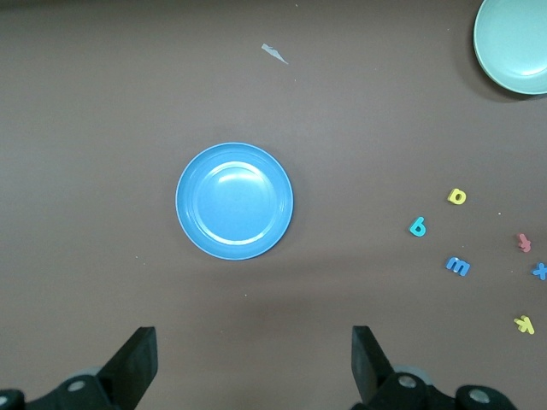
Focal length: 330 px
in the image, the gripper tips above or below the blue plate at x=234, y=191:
below
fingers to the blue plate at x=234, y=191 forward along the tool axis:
41 cm
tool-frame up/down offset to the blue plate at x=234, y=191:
up 6 cm
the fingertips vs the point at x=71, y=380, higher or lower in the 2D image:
higher
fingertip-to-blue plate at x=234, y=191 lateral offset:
left 6 cm
